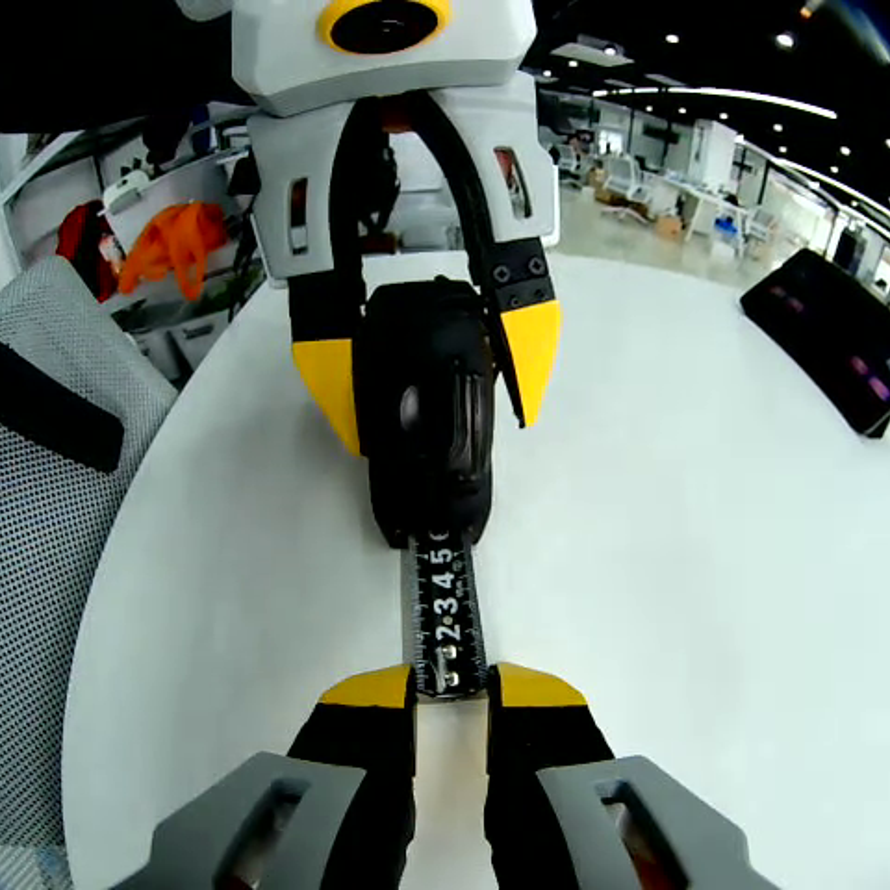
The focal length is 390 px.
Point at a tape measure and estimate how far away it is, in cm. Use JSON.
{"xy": [451, 666], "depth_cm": 11.6}
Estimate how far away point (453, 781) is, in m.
0.10
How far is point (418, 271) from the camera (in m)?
0.38
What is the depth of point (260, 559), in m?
0.16
